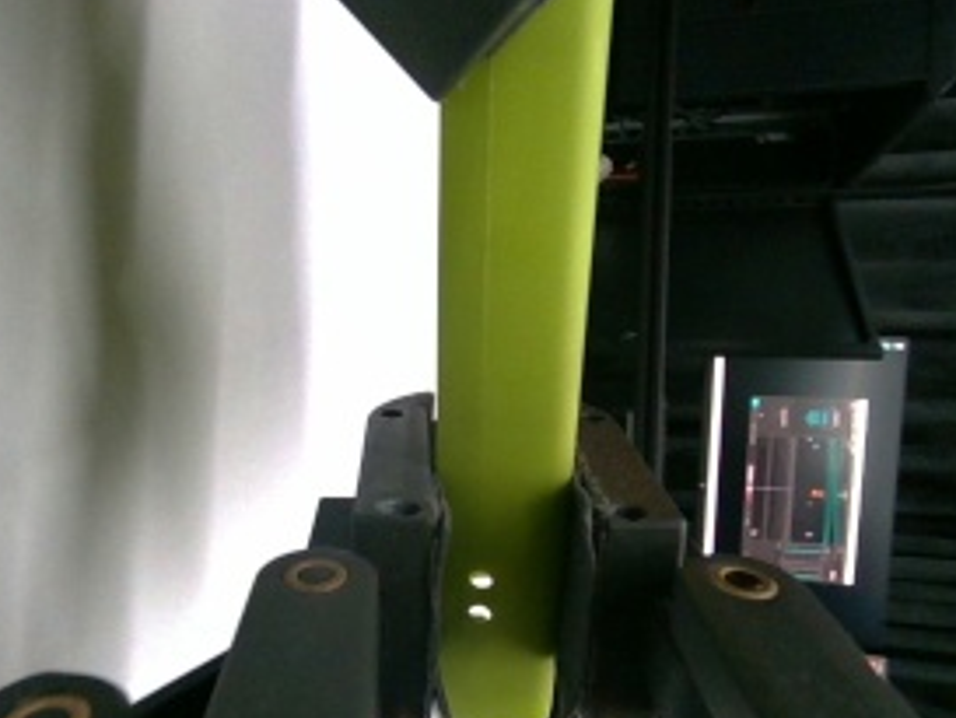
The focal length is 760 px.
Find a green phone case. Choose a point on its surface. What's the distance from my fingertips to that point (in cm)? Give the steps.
Where the fingertips would meet: pixel (469, 443), depth: about 11.2 cm
Green phone case: pixel (520, 117), depth: about 7.1 cm
Forward = object depth - fingertip depth = 7.1 - 11.2 = -4.1 cm
Right of the fingertips: about 0.2 cm
Down from the fingertips: about -3.3 cm
Straight-line distance = sqrt(forward^2 + right^2 + down^2) = sqrt((-4.1)^2 + 0.2^2 + (-3.3)^2) = 5.3 cm
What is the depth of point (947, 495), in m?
1.640
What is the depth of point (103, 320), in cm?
12.0
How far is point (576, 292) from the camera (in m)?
0.077
